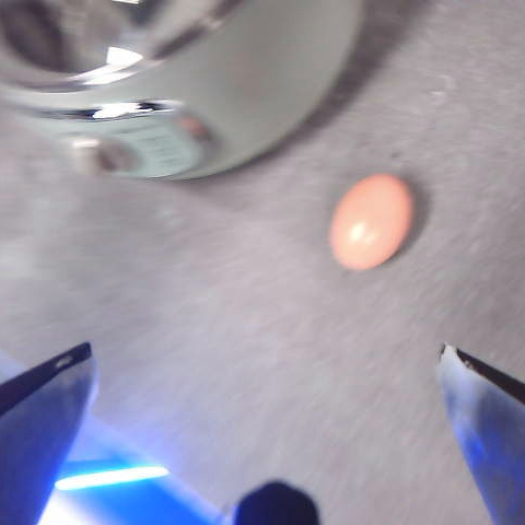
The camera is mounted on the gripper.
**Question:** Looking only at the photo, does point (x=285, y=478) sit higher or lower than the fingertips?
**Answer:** Lower.

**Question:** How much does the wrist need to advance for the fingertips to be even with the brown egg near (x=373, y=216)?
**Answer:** Around 16.0 centimetres.

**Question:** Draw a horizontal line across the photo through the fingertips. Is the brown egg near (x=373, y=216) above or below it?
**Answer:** Above.

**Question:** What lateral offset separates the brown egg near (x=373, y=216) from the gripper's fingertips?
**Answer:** 6.1 centimetres to the right.

